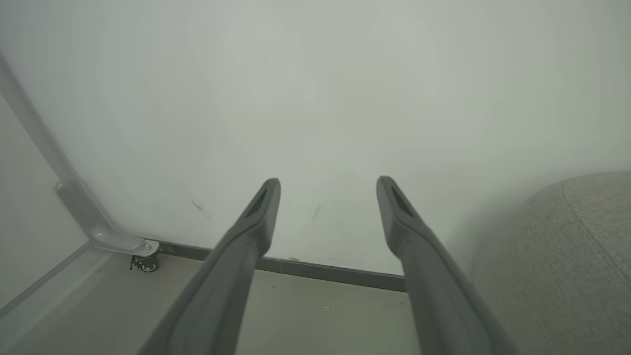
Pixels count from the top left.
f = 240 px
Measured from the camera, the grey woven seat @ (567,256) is 18.5cm away.
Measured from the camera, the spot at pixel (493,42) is 23.4cm away.
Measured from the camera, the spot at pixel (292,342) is 43.6cm away.
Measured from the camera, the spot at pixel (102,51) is 36.7cm away.
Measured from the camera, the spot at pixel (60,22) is 35.9cm away.
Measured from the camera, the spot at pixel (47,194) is 51.7cm away.
